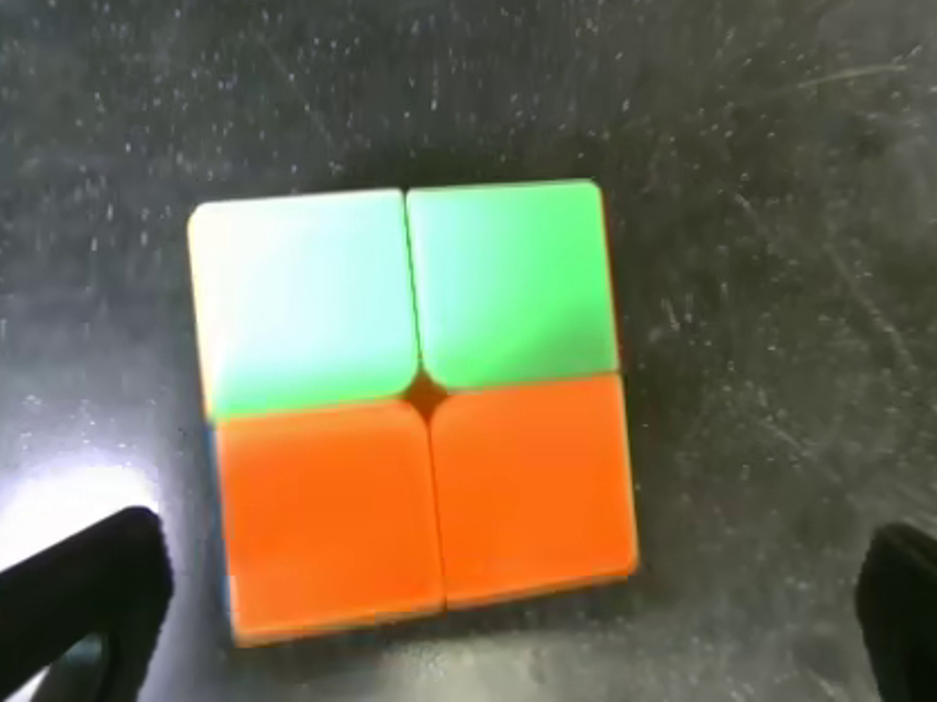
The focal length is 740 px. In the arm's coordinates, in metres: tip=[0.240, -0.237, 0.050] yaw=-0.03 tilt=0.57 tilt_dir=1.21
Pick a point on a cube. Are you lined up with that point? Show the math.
Cube: pixel (412, 407)
Spot straight below the gripper: (517, 529)
Error right in the image ≈ -0.015 m
Error up in the image ≈ 0.017 m
Image right, in the arm's axes = (cos(yaw), sin(yaw)) = (cos(-0.03), sin(-0.03)) = (1.000, -0.030)
Image up, in the arm's axes = (-sin(yaw), cos(yaw)) = (0.030, 1.000)
Move = error right × image right + error up × image up = -0.015 × (1.000, -0.030) + 0.017 × (0.030, 1.000) = (-0.014, 0.017) m
Target = tip + move = (0.240, -0.237) + (-0.014, 0.017) = (0.226, -0.220) m
Distance to move = √((-0.014)² + 0.017²) = 0.022 m
Lined up (within 0.02 m)? 0.022 ≥ 0.02, so no
